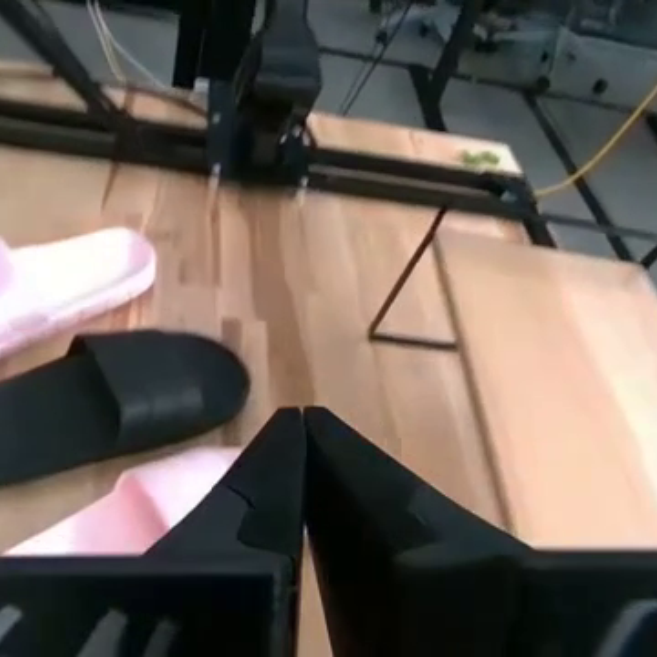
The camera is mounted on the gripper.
**Question:** Suppose someone exchanges the positions of the pink slide at <4, 294> and the black rubber slide at <141, 389>; where would the black rubber slide at <141, 389> sit relative to the pink slide at <4, 294> in the photo, left or right?
**Answer:** left

**Question:** Held up as a printed transparency and seen from its reverse side, which side of the pink slide at <4, 294> would the black rubber slide at <141, 389> be on, left or right?
**Answer:** left

